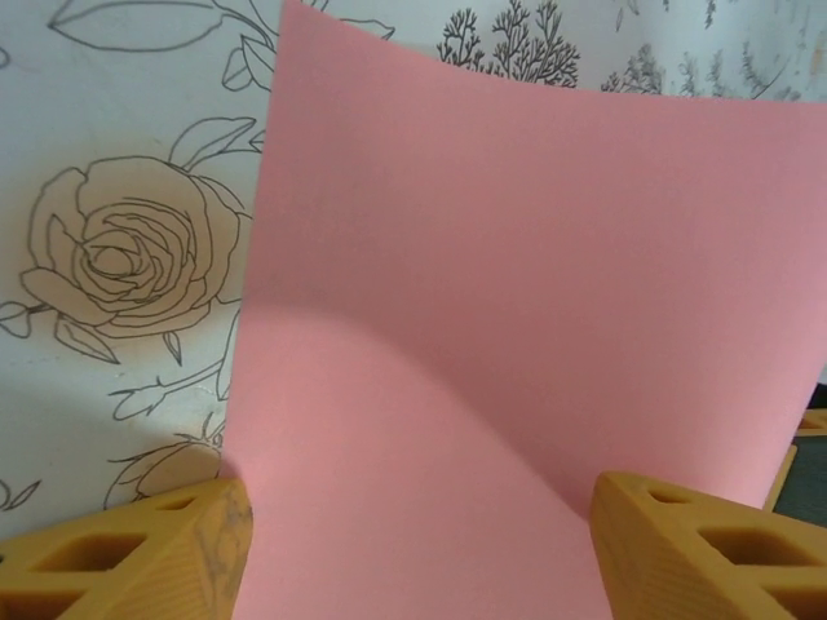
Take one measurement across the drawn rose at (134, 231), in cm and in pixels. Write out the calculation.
Actual size ≈ 2.5 cm
Edge pixels: (131, 158), (140, 336)
Size in pixels = √((140 - 131)² + (336 - 158)²) = 178 px
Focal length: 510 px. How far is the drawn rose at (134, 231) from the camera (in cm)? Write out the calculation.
Distance = focal length · actual size / size in pixels = 510 · 2.5 / 178 = 7.2 cm
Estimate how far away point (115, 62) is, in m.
0.06
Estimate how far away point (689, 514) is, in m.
0.07
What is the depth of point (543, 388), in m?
0.11
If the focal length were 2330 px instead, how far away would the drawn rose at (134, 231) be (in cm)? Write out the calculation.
Distance = focal length · actual size / size in pixels = 2330 · 2.5 / 178 = 32.7 cm
